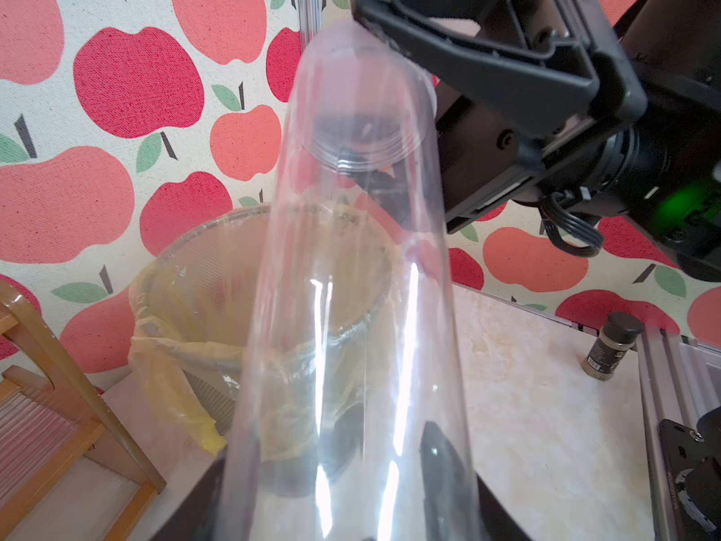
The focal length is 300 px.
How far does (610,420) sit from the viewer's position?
18.34 inches

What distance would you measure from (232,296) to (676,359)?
2.383 feet

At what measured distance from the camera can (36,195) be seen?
35.6 centimetres

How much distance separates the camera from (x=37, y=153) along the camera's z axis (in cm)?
34.8

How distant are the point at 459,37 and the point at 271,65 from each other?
674 mm

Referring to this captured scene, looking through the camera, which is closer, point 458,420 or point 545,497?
point 458,420

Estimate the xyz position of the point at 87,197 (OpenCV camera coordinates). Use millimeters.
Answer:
(-392, -98, 404)

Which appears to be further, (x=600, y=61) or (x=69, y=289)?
(x=69, y=289)

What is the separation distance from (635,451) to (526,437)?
13.6 centimetres

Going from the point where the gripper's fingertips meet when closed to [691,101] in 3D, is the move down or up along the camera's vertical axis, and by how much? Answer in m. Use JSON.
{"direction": "up", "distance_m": 0.103}

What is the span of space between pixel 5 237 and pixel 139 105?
0.240m

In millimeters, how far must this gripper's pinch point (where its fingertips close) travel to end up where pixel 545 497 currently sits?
426

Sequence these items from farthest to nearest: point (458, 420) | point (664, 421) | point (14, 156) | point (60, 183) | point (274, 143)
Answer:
point (274, 143) > point (664, 421) > point (60, 183) > point (14, 156) > point (458, 420)

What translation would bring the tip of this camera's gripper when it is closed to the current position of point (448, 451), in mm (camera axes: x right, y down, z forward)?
(25, -13, -29)

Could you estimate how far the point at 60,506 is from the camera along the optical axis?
345 mm

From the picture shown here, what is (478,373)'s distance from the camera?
521mm

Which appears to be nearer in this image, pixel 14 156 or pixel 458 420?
pixel 458 420

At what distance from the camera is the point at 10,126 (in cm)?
32.2

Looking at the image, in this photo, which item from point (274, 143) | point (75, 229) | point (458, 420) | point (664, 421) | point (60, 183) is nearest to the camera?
point (458, 420)

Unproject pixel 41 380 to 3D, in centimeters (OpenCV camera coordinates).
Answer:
(-31.1, 10.1, 27.4)

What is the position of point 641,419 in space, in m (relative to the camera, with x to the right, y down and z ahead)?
(0.401, 0.200, 0.469)

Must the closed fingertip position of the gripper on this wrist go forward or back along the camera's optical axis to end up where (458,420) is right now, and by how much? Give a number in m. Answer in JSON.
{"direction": "back", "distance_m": 0.022}

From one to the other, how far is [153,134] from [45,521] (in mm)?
499

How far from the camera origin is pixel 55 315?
15.92 inches

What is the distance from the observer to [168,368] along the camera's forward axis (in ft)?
0.716

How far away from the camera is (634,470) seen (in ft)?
1.366

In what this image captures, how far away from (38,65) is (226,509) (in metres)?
0.524
